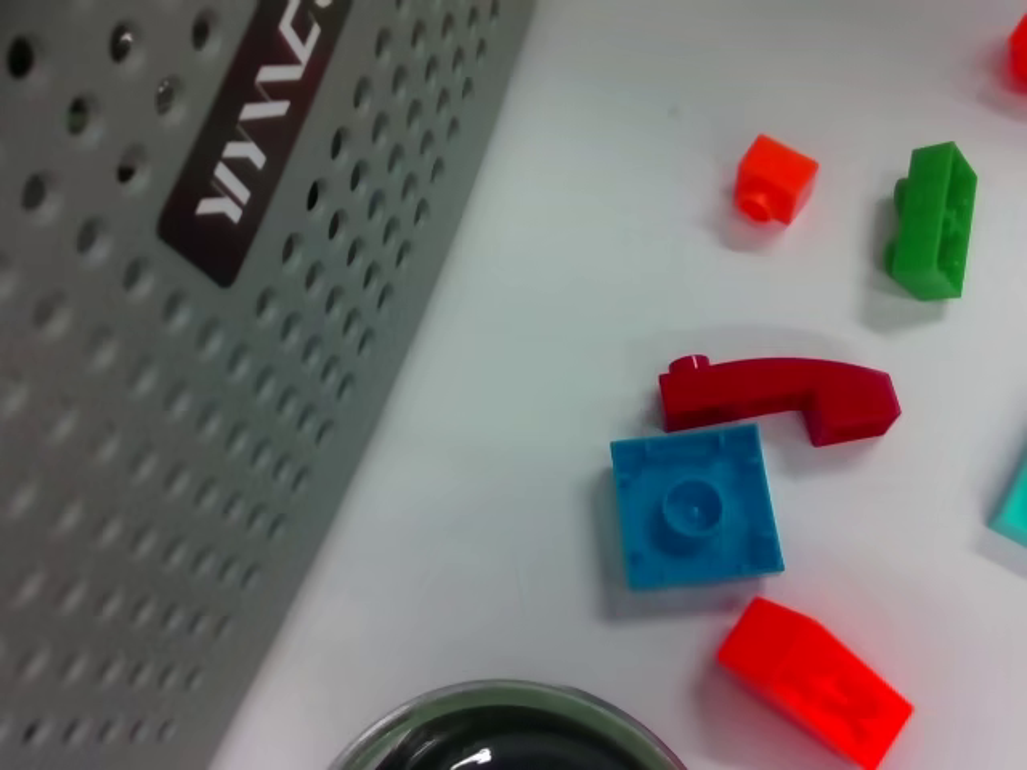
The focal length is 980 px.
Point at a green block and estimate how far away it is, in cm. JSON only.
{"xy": [925, 255], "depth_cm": 21.7}
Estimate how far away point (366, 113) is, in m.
0.17
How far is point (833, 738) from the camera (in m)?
0.19
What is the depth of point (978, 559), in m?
0.21
